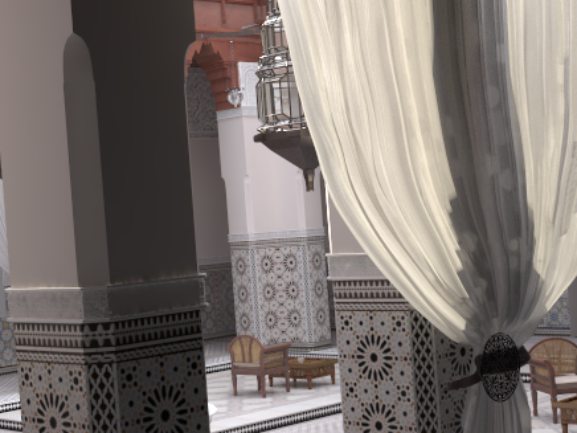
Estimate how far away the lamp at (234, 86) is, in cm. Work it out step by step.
Edge pixels: (234, 40), (233, 106)
Physical size ≈ 32.8 cm
Apparent size = sqrt((234 - 233)^2 + (106 - 40)^2) = 66 px
Focal length ≈ 1170 px
Depth = focal length * physical size / apparent size = 1170 * 32.8 / 66 = 581.5 cm
